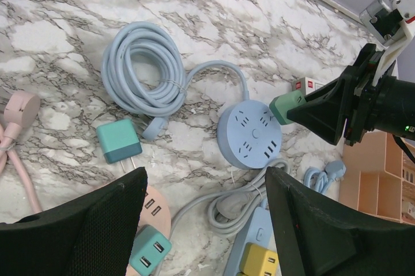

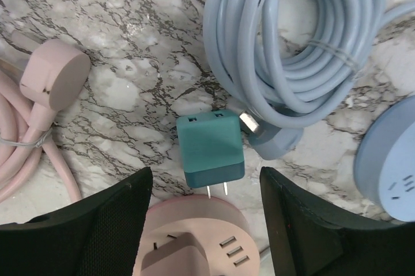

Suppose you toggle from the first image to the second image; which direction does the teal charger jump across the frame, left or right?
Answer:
Right.
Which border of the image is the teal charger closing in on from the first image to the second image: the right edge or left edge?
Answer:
Right edge.
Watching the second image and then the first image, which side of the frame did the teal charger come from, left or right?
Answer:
Right.
